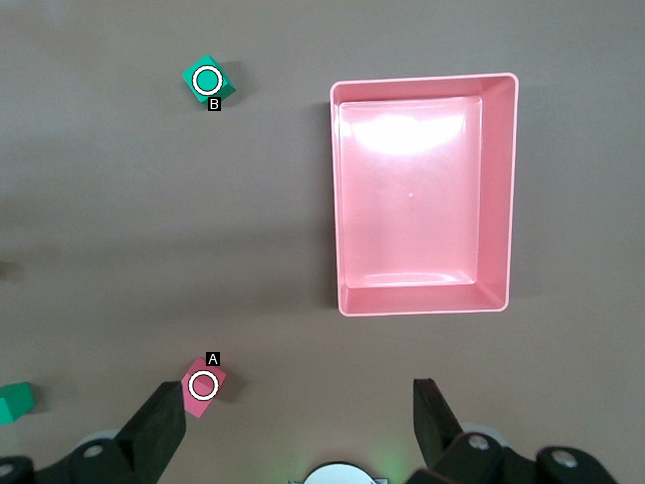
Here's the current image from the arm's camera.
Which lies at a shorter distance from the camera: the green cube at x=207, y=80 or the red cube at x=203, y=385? the green cube
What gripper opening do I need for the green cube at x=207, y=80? 5.4 centimeters
